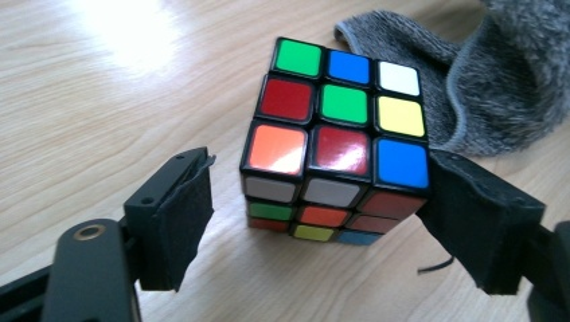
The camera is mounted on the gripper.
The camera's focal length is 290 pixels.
(1) Which one is more in the foreground, the scrambled puzzle cube at (335,171) or the fuzzy grey cloth at (495,78)?
Solution: The scrambled puzzle cube
(2) How wide should I open the fingers to get around the scrambled puzzle cube at (335,171), in millimetres?
Solution: 49 millimeters
